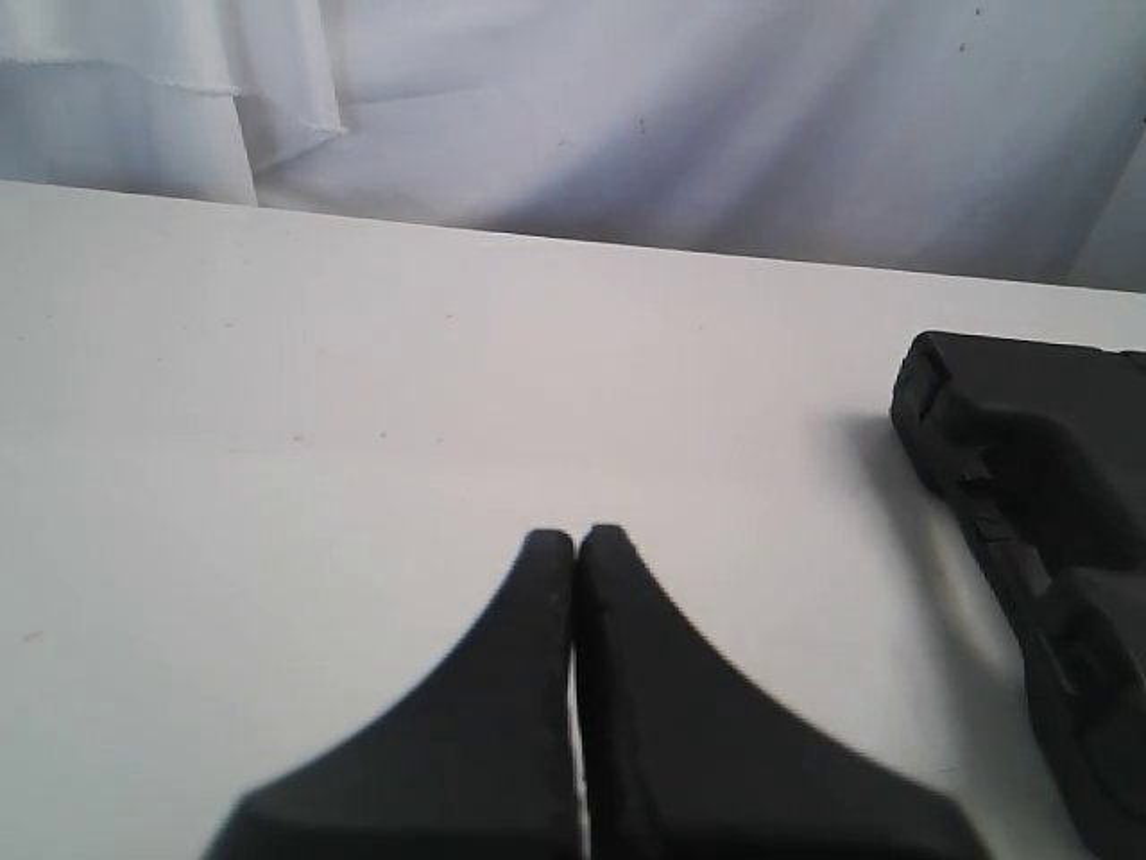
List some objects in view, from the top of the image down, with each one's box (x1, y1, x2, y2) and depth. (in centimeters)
- white curtain: [0, 0, 1146, 288], 86.2 cm
- black plastic object: [892, 333, 1146, 860], 40.3 cm

